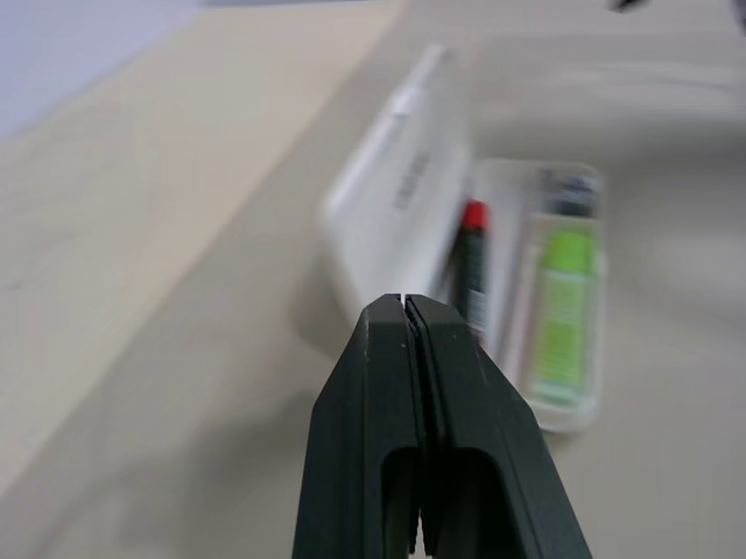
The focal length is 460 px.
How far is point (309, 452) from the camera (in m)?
0.061
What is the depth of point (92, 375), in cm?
26.4
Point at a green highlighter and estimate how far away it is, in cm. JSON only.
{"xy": [561, 349], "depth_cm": 21.2}
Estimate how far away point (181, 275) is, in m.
0.316
